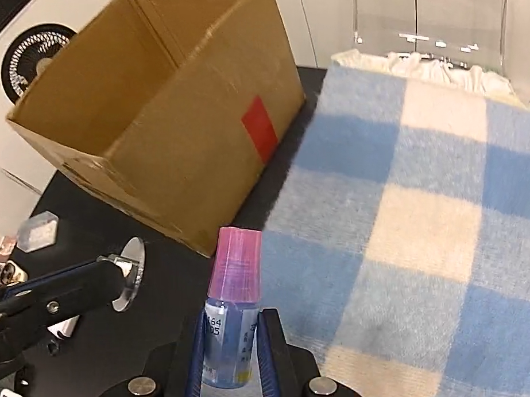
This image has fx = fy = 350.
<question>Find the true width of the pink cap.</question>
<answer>That'd be about 0.015m.</answer>
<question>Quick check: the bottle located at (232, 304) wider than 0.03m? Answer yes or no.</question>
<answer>no</answer>
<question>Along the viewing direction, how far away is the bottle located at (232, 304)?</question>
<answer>0.112m.</answer>
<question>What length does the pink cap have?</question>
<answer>Maybe 0.026m.</answer>
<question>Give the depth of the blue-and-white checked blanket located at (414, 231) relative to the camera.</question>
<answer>Roughly 0.363m from the viewpoint.</answer>
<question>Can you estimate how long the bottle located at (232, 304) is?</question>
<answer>I'd guess 0.056m.</answer>
